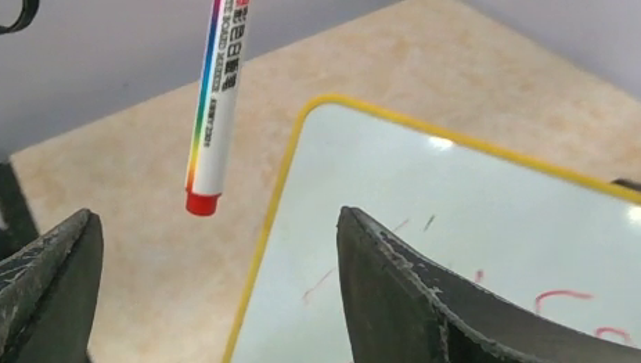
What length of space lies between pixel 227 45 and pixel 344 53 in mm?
728

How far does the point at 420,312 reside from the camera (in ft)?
0.30

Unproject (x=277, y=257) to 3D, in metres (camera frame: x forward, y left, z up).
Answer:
(0.417, 0.031, -0.051)

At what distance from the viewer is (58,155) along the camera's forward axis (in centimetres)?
70.2

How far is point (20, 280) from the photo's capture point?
3.51 inches

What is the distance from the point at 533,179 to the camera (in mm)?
354

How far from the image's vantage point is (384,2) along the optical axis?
3.328ft

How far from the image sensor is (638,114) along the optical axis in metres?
0.77

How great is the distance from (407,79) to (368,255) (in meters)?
0.72

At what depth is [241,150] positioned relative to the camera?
28.11 inches

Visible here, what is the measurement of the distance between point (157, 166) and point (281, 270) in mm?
329

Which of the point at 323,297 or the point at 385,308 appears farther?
the point at 323,297

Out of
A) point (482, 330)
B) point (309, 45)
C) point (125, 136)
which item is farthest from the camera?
point (309, 45)

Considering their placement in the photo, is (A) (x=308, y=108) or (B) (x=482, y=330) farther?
(A) (x=308, y=108)

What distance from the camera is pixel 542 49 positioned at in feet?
2.84

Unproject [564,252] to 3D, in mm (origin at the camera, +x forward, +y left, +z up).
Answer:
(352, -131, -38)

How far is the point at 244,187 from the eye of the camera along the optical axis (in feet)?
2.21

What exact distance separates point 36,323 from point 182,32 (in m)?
0.77

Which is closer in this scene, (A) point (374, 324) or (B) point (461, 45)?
(A) point (374, 324)

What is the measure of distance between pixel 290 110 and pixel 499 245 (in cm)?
44.6

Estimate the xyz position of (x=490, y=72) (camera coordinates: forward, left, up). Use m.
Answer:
(0.828, -0.224, 0.147)

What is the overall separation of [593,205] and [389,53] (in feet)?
1.80

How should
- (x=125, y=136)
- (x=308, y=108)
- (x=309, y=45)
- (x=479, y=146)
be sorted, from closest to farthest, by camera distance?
(x=479, y=146), (x=308, y=108), (x=125, y=136), (x=309, y=45)
